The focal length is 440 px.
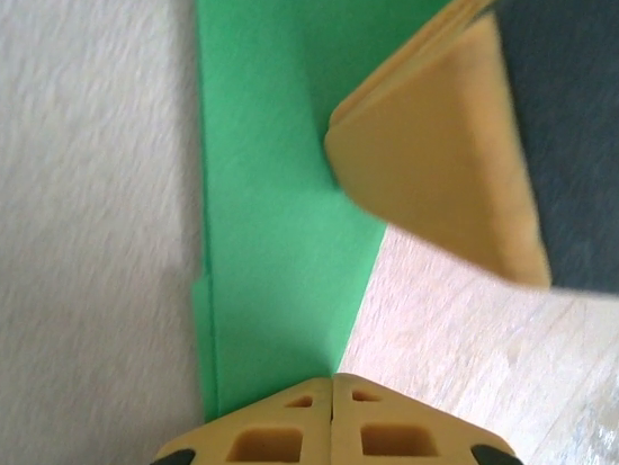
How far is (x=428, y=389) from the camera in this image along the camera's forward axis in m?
0.12

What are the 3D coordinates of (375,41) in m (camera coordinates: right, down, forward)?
(0.012, -0.036, 0.082)

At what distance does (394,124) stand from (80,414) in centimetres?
6.3

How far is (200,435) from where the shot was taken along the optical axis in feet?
0.22

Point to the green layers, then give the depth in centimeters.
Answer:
(274,191), 7.6 centimeters

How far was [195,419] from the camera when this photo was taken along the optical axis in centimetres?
7.8

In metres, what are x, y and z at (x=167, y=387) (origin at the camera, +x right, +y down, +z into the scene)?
(-0.024, 0.026, 0.074)

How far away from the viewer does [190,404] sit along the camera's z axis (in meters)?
0.08

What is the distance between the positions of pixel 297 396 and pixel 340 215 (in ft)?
0.11

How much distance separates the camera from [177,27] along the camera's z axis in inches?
2.48

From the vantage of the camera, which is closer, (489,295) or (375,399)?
(375,399)

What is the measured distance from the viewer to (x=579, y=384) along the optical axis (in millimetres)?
176

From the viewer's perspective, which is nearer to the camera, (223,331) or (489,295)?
(223,331)

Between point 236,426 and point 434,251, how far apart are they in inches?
2.41

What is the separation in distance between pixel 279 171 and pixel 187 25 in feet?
0.09

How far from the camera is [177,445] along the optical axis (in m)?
0.07

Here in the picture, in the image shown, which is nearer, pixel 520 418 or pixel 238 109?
pixel 238 109

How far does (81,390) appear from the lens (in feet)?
0.22
